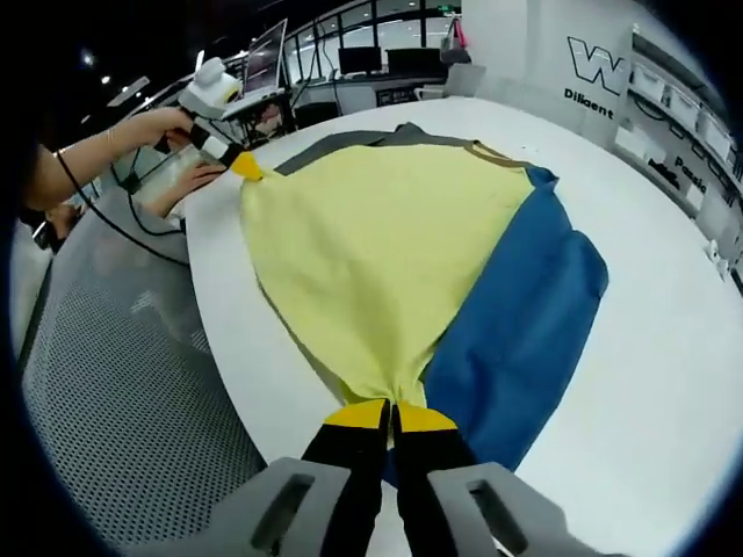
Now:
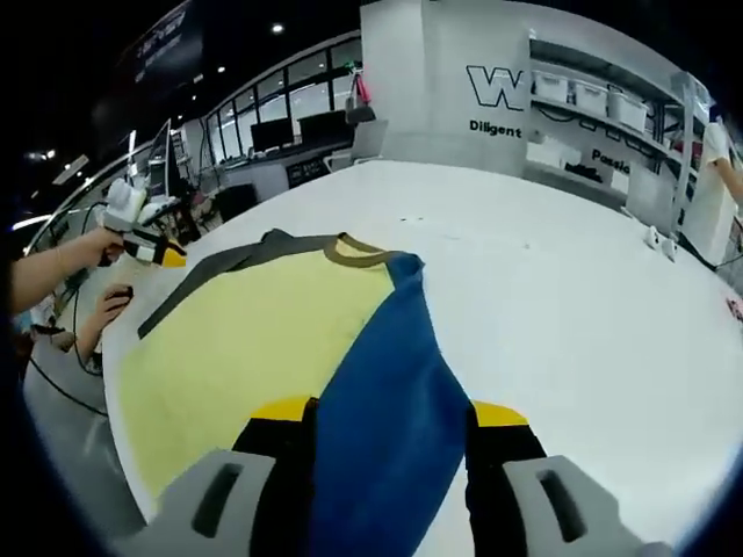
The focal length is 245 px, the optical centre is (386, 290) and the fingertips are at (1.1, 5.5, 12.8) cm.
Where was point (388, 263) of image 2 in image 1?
[527, 169]
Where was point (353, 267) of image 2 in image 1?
[496, 164]
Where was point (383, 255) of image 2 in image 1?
[521, 163]
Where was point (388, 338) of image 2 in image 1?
[541, 217]
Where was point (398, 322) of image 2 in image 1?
[546, 210]
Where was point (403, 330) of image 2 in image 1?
[550, 217]
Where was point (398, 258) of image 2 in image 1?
[533, 169]
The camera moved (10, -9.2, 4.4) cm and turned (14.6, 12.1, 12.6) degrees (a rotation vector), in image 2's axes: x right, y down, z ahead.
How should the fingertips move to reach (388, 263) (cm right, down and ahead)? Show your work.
Same point in image 1: (527, 169)
Lens distortion: too large to triangulate
Estimated depth: about 31.4 cm
Right of the camera = (x - centre x) * depth / focal length = (388 - 386) * 31.4 / 245 = 0.3 cm
Down from the camera = (y - centre y) * depth / focal length = (263 - 290) * 31.4 / 245 = -3.5 cm
Offset = (right, down, depth) - fingertips = (0.3, -3.5, 31.4) - (1.1, 5.5, 12.8) = (-0.8, -9.0, 18.6) cm
Between the fingers? no
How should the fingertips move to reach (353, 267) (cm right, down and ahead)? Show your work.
Same point in image 1: (496, 164)
Lens distortion: too large to triangulate
Estimated depth: about 32.5 cm
Right of the camera = (x - centre x) * depth / focal length = (353 - 386) * 32.5 / 245 = -4.4 cm
Down from the camera = (y - centre y) * depth / focal length = (267 - 290) * 32.5 / 245 = -3.1 cm
Offset = (right, down, depth) - fingertips = (-4.4, -3.1, 32.5) - (1.1, 5.5, 12.8) = (-5.5, -8.6, 19.7) cm
Between the fingers? no
